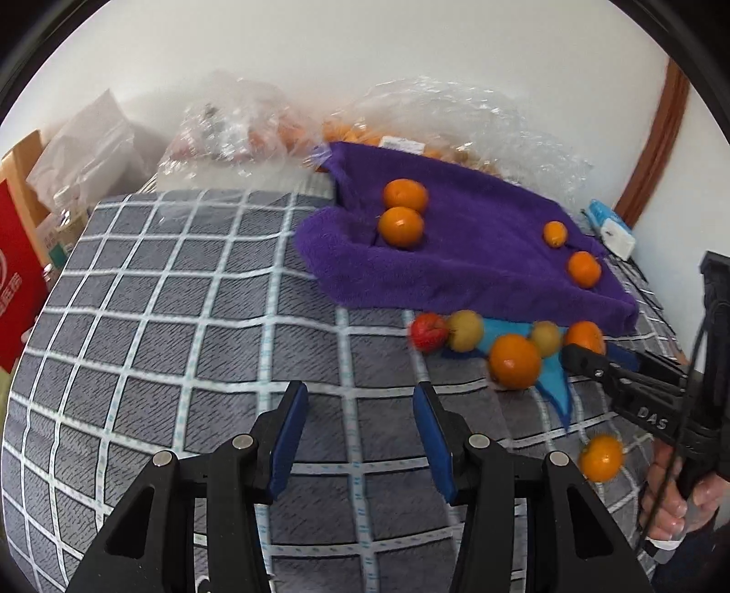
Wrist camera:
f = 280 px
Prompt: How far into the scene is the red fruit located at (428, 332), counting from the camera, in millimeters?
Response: 151 mm from the camera.

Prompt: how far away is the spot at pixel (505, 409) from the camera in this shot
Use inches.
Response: It's about 5.6 in away.

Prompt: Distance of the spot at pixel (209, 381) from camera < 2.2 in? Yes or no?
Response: no

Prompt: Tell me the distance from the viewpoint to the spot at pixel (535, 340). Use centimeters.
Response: Its depth is about 16.8 cm.

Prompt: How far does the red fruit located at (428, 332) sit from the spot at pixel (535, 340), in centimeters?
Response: Somewhere around 8.6 cm.

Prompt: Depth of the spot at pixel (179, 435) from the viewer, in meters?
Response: Roughly 0.103 m from the viewpoint.

